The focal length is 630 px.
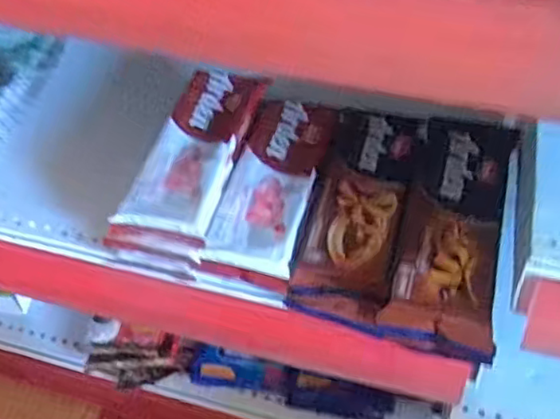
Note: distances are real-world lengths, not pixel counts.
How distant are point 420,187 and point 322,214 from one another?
0.227ft

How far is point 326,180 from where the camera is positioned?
1.481 feet

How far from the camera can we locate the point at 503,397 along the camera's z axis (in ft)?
1.605

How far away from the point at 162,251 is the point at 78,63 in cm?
27.6

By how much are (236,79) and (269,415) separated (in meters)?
0.310

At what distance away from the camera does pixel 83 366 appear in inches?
23.49

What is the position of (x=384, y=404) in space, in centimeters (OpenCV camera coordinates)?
(9.5, 17.8, 57.8)

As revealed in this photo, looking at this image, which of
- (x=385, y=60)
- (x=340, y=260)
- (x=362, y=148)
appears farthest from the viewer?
(x=362, y=148)

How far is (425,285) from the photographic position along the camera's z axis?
36.6cm

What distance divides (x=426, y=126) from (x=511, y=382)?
20.9 cm

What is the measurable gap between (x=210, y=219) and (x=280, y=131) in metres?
0.105

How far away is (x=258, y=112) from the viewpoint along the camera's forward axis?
493 mm

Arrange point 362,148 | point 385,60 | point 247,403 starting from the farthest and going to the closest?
1. point 247,403
2. point 362,148
3. point 385,60

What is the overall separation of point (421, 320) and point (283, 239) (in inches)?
4.05

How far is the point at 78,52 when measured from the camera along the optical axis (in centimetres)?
61.4

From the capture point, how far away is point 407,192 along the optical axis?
0.433m

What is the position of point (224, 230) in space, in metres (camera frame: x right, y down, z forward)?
(-0.037, 0.014, 0.417)

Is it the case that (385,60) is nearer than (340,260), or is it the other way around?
(385,60)

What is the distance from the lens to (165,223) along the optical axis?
1.333ft

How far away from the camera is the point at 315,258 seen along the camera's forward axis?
40.4cm

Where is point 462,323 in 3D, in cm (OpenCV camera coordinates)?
(10.2, 6.4, 35.6)

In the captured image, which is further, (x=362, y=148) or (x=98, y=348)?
(x=98, y=348)

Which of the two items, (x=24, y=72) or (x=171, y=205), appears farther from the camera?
(x=24, y=72)
